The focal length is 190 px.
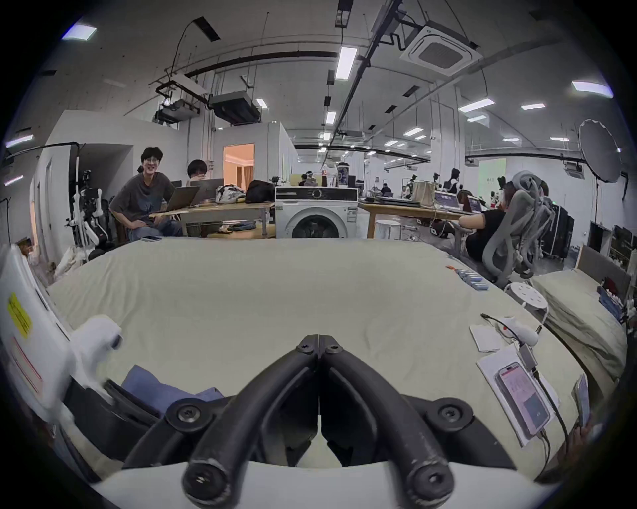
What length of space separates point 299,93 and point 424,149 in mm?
5743

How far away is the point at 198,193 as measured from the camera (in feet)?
4.478

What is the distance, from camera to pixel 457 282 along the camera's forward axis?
0.548m

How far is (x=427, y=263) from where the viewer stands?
0.711 meters

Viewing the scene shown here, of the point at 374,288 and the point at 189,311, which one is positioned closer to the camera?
the point at 189,311

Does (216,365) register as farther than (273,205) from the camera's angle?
No

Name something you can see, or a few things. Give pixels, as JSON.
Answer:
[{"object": "phone", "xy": [523, 395]}]

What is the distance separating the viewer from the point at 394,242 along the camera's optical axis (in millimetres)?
1018

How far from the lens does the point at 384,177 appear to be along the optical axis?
7.241m

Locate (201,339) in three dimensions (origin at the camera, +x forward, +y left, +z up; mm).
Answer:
(298, 227, -165)

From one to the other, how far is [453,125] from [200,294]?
7615mm

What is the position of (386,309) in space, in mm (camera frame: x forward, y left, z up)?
(424, -163, -131)

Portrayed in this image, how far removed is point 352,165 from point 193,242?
7.873m

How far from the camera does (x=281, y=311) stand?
0.409 m

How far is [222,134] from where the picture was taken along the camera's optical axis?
16.221ft

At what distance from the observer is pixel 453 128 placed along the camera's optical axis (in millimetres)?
4298

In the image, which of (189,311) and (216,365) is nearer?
(216,365)

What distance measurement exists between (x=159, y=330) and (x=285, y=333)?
0.285 meters
